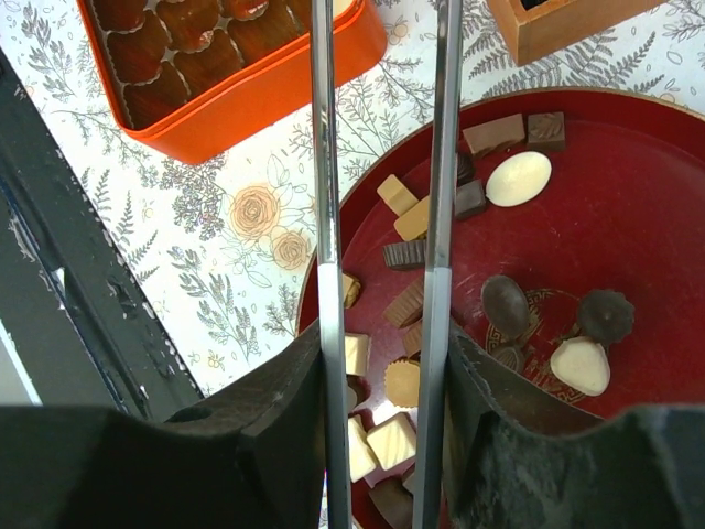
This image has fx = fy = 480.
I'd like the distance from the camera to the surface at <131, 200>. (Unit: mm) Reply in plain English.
The distance from the camera to the surface at <131, 200> is 387 mm.

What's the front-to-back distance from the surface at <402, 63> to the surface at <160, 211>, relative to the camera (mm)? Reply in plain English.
Seen from the camera, the surface at <160, 211> lies further off than the surface at <402, 63> by about 49 mm.

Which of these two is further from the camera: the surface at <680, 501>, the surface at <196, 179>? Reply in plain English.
Given the surface at <680, 501> and the surface at <196, 179>, the farther one from the lens is the surface at <196, 179>.

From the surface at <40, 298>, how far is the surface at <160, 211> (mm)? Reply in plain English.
Measured in 3D, the distance from the surface at <40, 298> to the surface at <160, 211> is 127 mm.

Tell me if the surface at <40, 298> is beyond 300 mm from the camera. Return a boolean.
True

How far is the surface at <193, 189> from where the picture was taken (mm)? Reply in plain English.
The surface at <193, 189> lies at roughly 369 mm from the camera.

